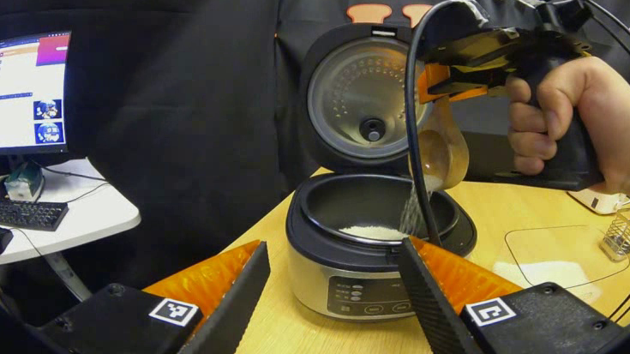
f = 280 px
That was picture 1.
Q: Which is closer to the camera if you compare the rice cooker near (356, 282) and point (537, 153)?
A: Point (537, 153).
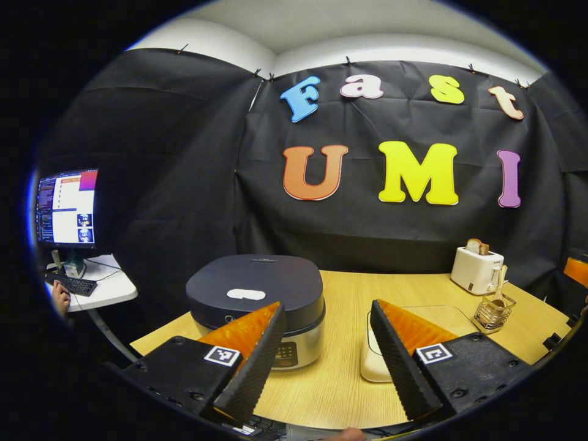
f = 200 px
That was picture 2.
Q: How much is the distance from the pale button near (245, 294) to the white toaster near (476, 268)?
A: Approximately 0.630 m.
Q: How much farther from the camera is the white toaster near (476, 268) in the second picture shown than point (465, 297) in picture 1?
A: 0.290 m.
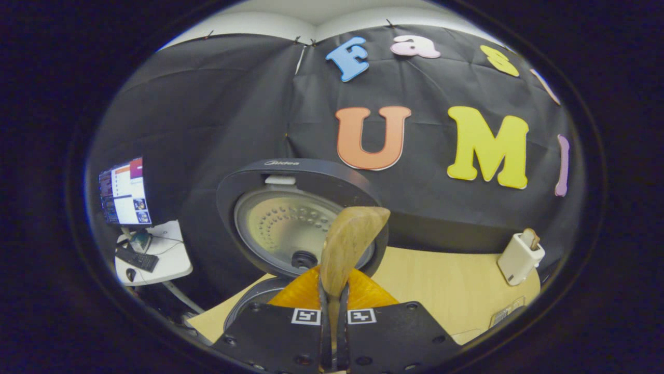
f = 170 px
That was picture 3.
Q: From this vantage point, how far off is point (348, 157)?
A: Approximately 0.740 m.
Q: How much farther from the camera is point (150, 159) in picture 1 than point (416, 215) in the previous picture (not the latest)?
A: 0.163 m.
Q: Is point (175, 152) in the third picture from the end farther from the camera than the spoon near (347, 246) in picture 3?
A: Yes.
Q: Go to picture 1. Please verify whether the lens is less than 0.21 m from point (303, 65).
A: No.
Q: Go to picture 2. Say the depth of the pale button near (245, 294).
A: Approximately 0.213 m.
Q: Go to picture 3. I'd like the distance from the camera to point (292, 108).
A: Approximately 0.864 m.
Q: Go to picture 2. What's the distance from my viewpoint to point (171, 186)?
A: Approximately 0.781 m.
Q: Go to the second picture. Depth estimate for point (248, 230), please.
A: Approximately 0.988 m.
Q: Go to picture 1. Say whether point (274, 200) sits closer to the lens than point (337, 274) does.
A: No.
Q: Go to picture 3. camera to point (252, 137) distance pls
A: Approximately 0.760 m.
